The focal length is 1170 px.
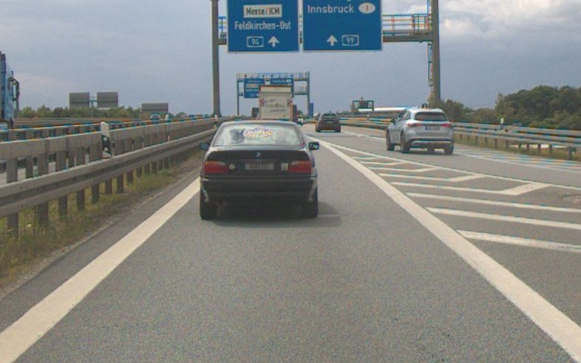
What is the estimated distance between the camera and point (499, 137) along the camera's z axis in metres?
49.6

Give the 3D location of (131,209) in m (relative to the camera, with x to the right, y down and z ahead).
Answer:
(-2.58, 0.43, 19.14)

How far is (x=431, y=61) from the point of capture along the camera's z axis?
257 feet

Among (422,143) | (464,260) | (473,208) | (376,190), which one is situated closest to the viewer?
(464,260)

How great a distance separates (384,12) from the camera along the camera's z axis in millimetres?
75813

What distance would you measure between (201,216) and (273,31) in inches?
2335

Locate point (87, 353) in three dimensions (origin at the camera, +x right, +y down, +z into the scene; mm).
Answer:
(-1318, 1059, 7704)

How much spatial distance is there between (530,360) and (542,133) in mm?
38306

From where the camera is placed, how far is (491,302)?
9.47 meters

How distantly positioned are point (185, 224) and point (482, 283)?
6.43 m

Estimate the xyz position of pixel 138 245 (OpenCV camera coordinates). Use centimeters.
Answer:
(-176, 71, 1360)

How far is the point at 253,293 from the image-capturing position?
1004cm

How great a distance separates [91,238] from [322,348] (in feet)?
25.6

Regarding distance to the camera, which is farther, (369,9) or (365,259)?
(369,9)

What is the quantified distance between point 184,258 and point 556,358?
5.78 meters

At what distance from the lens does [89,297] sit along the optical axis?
9940 mm

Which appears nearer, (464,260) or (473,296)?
(473,296)

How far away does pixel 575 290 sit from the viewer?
32.9ft

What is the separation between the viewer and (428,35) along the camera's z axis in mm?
76506

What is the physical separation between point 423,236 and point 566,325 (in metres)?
5.94

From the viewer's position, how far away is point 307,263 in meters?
11.8

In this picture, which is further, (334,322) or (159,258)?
(159,258)

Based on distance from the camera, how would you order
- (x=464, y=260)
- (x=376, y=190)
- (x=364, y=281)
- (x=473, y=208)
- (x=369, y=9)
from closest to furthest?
(x=364, y=281) → (x=464, y=260) → (x=473, y=208) → (x=376, y=190) → (x=369, y=9)
